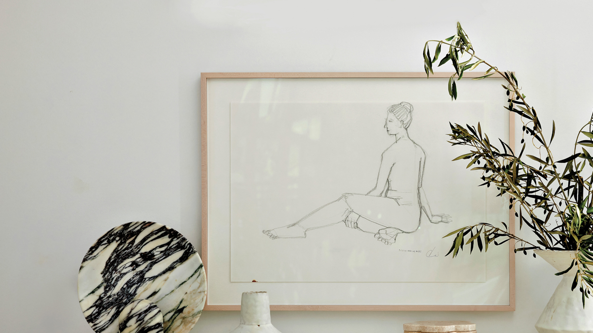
Query: Estimate depth: the stone box lid seen at column 439, row 326.
Result: 149cm
Query: Is distance camera to the round marble sculpture seen at column 142, row 278 smaller than 90cm? Return a boolean.
Result: false
Query: Depth of the white vase with narrow neck seen at column 575, row 318 from the viewer?
Result: 149cm
Query: What depth does the camera see pixel column 7, row 155 at?
Result: 168cm
